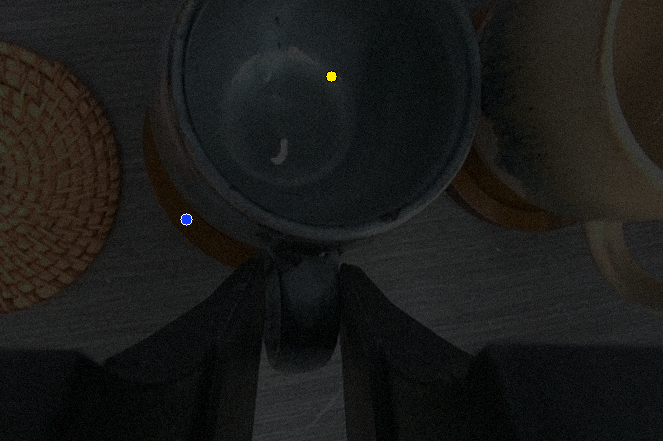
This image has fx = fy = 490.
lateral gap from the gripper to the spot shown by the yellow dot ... right: 9 mm
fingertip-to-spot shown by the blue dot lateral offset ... left: 46 mm
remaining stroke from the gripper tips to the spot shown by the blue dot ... 41 mm
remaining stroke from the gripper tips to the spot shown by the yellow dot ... 41 mm
